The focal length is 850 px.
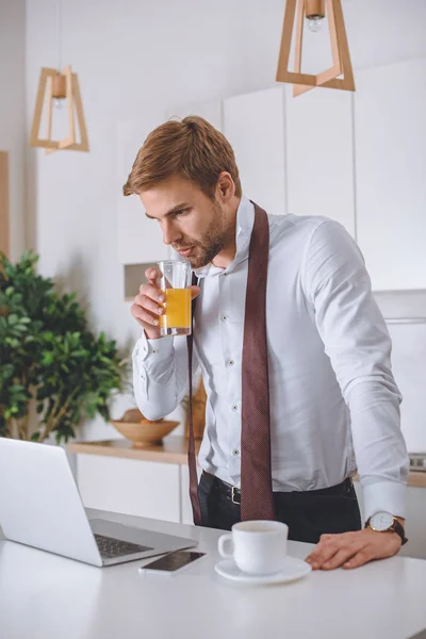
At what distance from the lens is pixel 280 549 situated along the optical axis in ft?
4.35

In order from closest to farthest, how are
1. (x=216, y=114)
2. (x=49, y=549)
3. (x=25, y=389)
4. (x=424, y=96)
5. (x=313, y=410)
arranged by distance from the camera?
(x=49, y=549), (x=313, y=410), (x=424, y=96), (x=216, y=114), (x=25, y=389)

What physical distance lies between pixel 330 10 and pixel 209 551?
1678 millimetres

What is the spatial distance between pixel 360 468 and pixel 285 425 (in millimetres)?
345

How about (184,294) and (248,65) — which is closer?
(184,294)

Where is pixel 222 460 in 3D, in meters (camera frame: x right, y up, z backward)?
(0.02, -0.33, -2.00)

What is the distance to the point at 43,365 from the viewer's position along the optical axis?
4613 millimetres

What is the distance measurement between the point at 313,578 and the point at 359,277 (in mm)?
690

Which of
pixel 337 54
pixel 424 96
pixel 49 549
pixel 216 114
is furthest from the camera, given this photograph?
pixel 216 114

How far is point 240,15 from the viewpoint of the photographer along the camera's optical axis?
423cm

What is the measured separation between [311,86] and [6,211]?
3.02m

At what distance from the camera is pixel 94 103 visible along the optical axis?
192 inches

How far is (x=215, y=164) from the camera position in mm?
2010

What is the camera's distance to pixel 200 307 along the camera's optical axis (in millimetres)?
2111

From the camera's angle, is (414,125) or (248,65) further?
(248,65)

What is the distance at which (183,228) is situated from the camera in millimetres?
1971

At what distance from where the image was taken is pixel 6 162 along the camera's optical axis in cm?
516

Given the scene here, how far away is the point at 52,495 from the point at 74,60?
399 centimetres

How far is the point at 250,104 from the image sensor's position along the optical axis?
12.2ft

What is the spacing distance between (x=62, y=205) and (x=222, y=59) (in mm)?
1362

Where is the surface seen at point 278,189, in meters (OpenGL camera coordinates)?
(0.28, 0.55, -3.59)

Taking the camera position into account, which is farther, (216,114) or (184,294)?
(216,114)

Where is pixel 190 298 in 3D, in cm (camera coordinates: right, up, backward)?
(-5, 5, -187)
